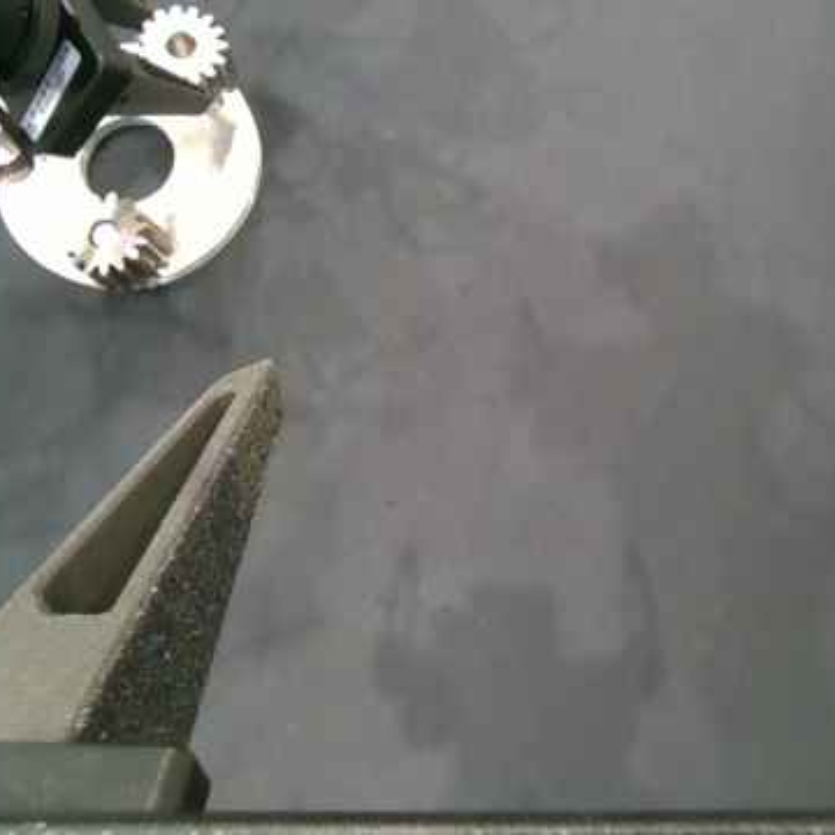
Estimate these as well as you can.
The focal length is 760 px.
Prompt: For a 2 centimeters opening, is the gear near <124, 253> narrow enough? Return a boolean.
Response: false

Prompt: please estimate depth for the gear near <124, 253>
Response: Somewhere near 35.9 centimeters.

